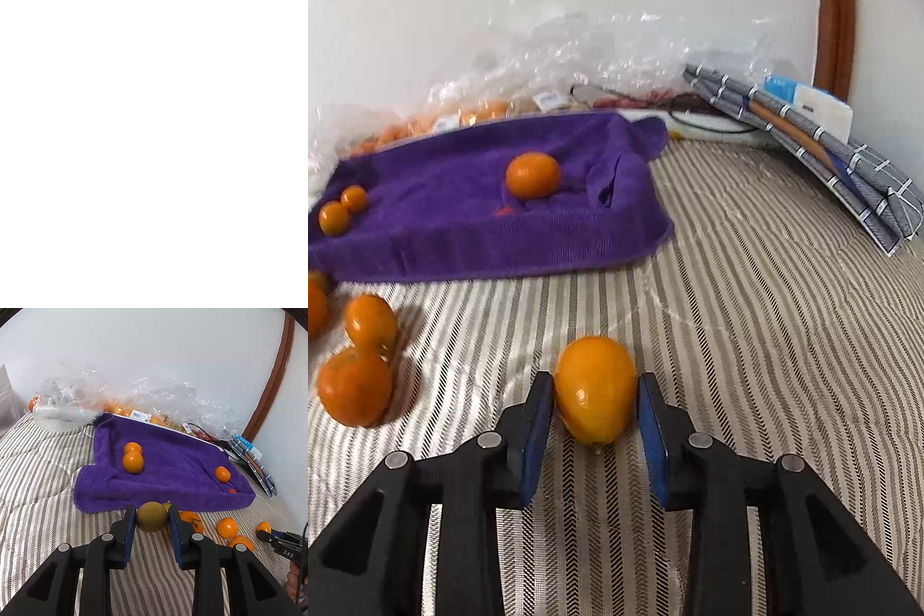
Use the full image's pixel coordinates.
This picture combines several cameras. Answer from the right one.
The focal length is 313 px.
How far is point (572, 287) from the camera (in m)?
0.171
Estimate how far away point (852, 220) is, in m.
0.213
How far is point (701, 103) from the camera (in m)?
0.313
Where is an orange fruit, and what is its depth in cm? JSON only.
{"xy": [596, 389], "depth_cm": 10.2}
